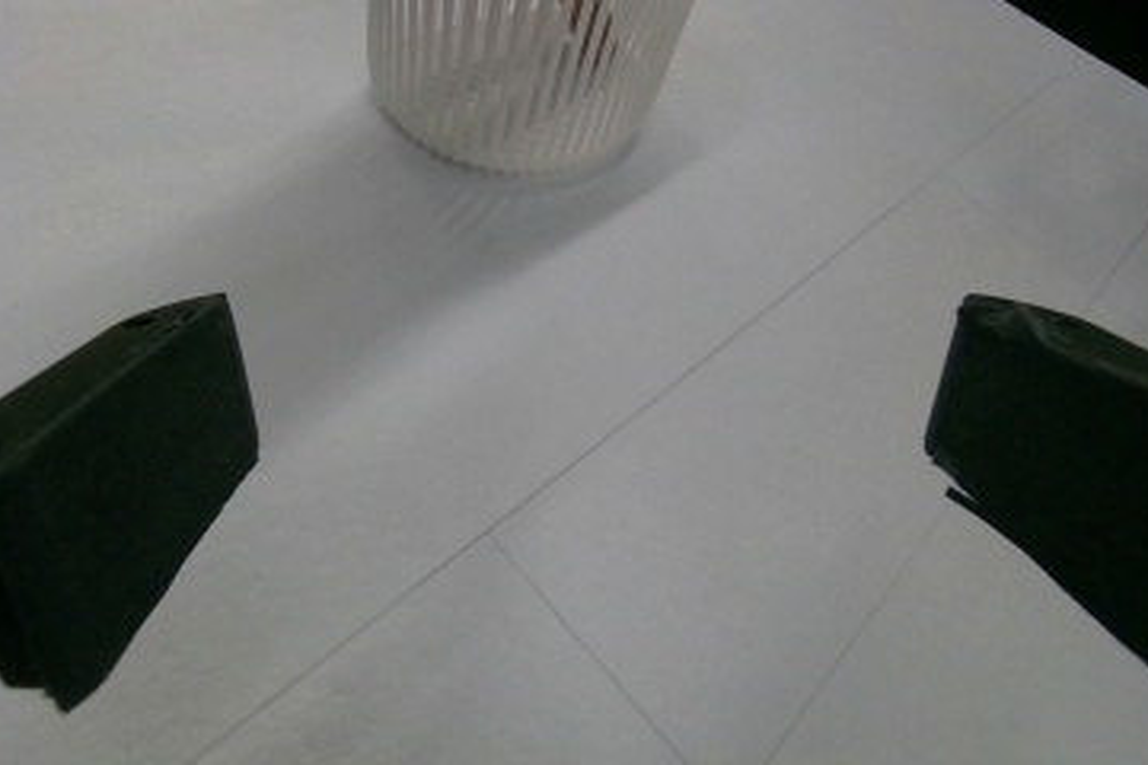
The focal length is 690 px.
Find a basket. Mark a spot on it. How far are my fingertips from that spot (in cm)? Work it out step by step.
Where the fingertips would meet: pixel (572, 352), depth ≈ 10.8 cm
Basket: pixel (524, 78), depth ≈ 23.6 cm
Ahead = object depth - fingertip depth = 23.6 - 10.8 = 12.8 cm
Right of the fingertips ≈ -1.1 cm
Down from the fingertips ≈ -10.0 cm
Distance = √(ahead² + right² + down²) = √(12.8² + (-1.1)² + (-10.0)²) = 16.3 cm
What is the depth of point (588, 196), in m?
0.28
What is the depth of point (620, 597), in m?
0.19
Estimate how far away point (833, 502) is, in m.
0.23
